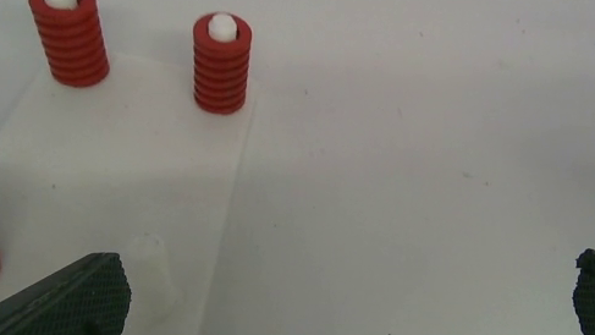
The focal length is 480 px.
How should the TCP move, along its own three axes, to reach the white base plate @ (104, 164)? left by 12.4 cm; down by 5.7 cm; forward by 13.9 cm
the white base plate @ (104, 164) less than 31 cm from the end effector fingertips yes
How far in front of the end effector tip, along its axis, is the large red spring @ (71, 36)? 16.2 cm
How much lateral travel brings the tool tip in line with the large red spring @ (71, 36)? left by 13.8 cm
